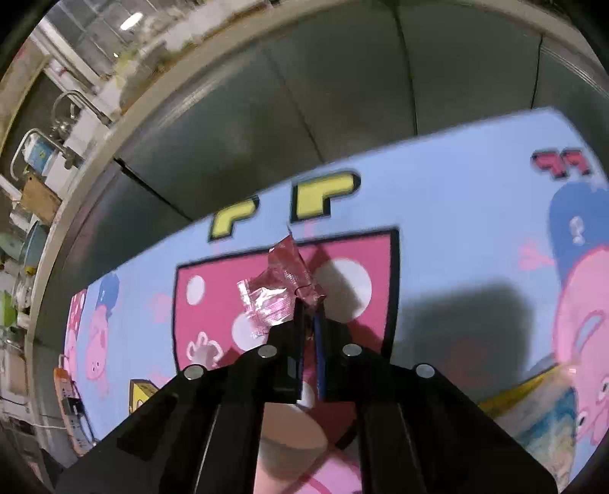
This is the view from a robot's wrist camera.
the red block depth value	Can't see any red block
camera range to the crinkled pink foil wrapper	0.132 metres
range to pixel (263, 62)	0.361 metres
viewer distance to pixel (261, 299)	0.137 metres
